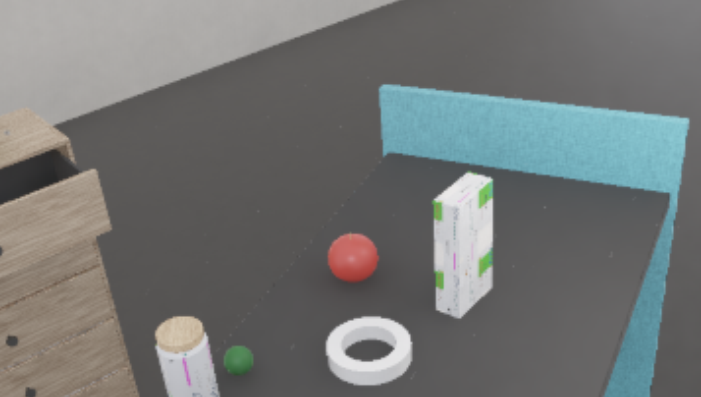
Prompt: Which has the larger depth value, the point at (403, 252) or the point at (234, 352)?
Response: Probably the point at (403, 252).

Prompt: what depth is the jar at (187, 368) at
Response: Roughly 3.7 feet.

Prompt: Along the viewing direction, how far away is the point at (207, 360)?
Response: Close to 3.7 feet.

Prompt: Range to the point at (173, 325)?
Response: Approximately 3.7 feet.

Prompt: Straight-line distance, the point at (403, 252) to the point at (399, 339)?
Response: Around 0.8 feet.

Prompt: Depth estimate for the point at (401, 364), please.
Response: I'd say 4.0 feet.

